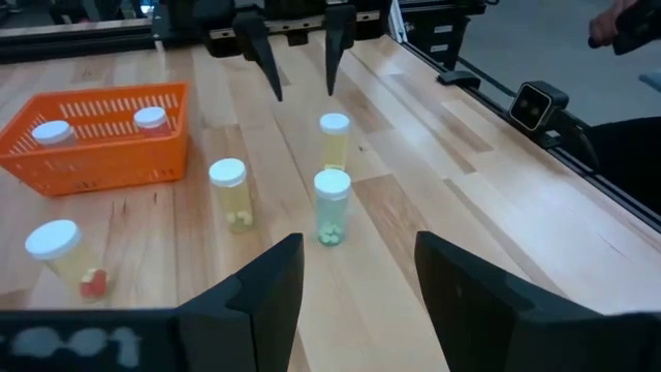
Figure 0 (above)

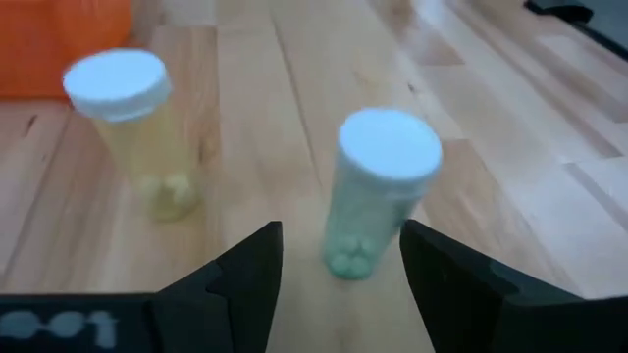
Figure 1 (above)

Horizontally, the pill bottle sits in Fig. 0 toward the left.
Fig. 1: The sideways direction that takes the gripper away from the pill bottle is right.
